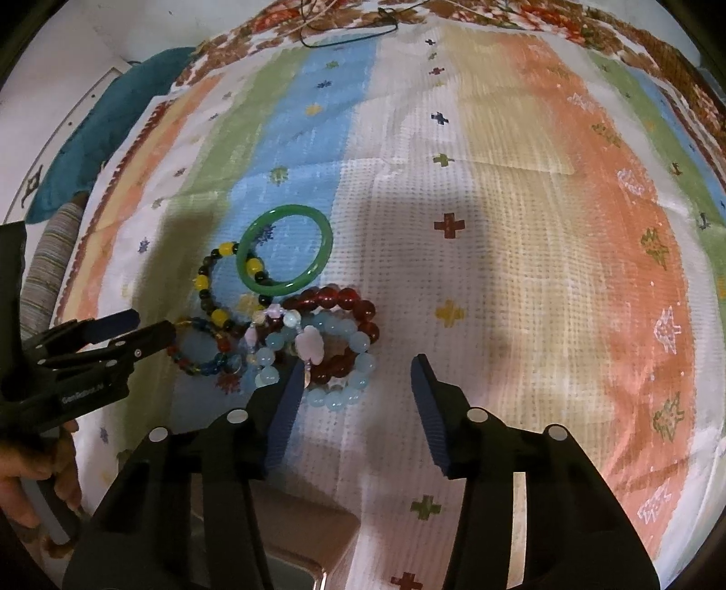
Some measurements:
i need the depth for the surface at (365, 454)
14.1cm
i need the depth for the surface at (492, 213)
16.7cm
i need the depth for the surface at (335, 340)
16.6cm
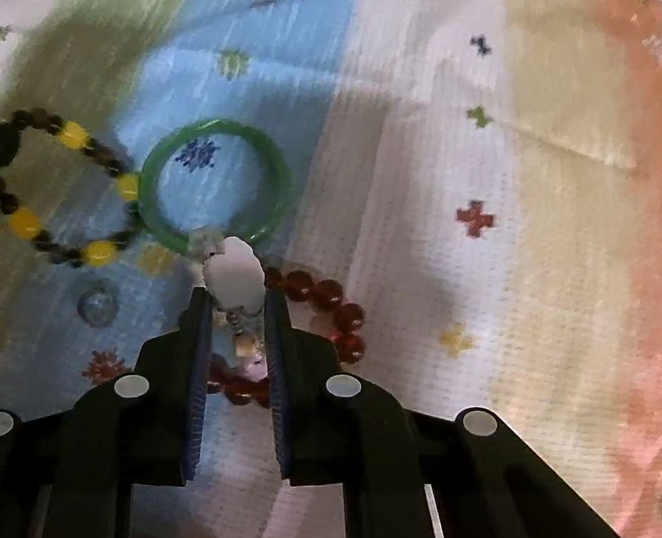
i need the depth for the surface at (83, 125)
21.0cm
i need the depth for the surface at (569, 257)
20.7cm
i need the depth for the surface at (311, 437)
7.6cm
